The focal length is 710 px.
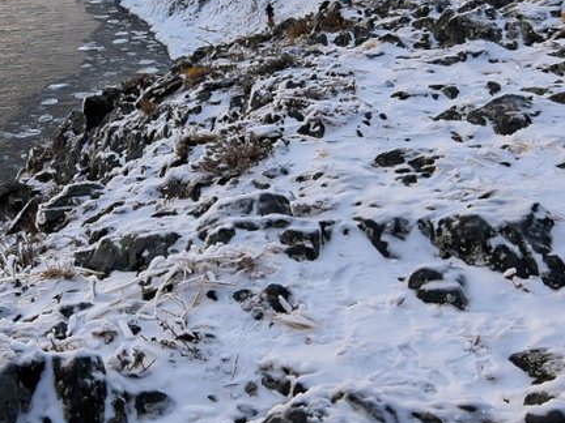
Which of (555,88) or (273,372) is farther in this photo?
(555,88)

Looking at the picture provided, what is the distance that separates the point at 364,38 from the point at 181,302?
12.5m

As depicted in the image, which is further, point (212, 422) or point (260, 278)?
point (260, 278)

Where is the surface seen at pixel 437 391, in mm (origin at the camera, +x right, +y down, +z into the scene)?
(1368, 1592, 6576)

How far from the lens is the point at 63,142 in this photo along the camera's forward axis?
2124 centimetres

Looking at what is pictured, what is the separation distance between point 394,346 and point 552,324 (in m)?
1.62

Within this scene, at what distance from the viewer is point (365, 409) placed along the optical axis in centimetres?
614

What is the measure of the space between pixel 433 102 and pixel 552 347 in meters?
7.70

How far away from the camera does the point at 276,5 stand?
4847 cm

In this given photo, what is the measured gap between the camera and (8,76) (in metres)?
32.9

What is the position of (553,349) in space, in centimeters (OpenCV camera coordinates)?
(256, 129, 703)

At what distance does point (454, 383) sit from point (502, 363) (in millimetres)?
582

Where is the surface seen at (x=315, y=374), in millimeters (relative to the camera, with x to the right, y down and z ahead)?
(298, 1533, 6906)

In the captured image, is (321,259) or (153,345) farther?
(321,259)

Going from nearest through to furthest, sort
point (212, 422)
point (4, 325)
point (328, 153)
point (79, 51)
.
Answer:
point (212, 422)
point (4, 325)
point (328, 153)
point (79, 51)

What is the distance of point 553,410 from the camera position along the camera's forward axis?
5.81 meters

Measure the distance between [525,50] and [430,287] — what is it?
9650 millimetres

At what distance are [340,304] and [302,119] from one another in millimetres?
6053

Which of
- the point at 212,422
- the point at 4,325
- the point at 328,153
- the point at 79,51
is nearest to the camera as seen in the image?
the point at 212,422

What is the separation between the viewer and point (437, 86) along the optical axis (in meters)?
14.5

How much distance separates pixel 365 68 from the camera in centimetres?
1641

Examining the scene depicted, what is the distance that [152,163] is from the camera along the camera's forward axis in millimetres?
14745

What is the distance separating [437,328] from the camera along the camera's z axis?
25.0ft
